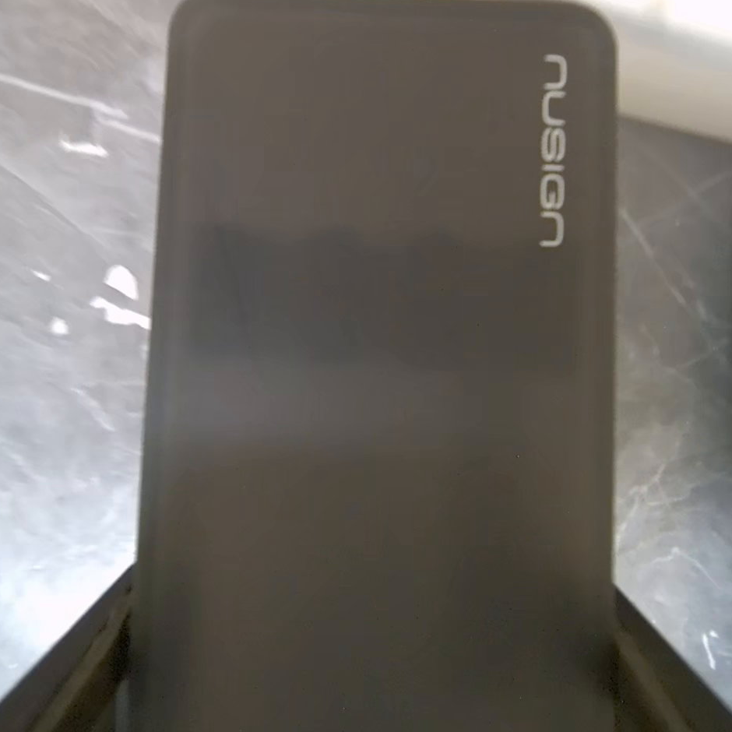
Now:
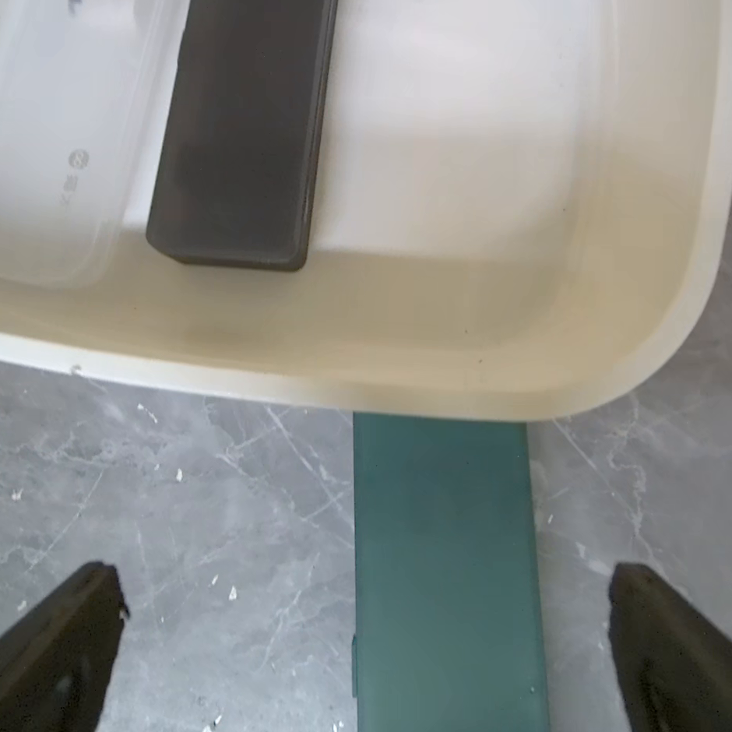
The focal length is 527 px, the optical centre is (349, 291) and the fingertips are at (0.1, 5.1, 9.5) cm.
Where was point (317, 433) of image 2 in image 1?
[693, 254]
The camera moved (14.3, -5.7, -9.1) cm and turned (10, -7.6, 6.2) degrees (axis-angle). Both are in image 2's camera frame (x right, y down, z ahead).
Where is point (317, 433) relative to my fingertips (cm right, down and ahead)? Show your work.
Match in image 1: (693, 254)
Lens distortion: small
Corrected for the turn = (693, 254) rotated by (-10, 7.6, -6.2) degrees = (800, 302)
Shift in x = 800 - 317 = 483 px
Pixels from centre = 800 - 349 = 451 px
Depth = (focal length * move right - pixels from centre * move ahead) / shift = (527 * 14.3 - 451 * (-9.1)) / 483 = (7536.1 - (-4104.1)) / 483 = 11640.2 / 483 = 24.1 cm
Right of the camera ≈ -1.5 cm
Down from the camera ≈ 6.0 cm
From the fingertips = (right, down, depth) - fingertips = (-1.5, 6.0, 24.1) - (0.1, 5.1, 9.5) = (-1.6, 0.9, 14.6) cm
Between the fingers? no
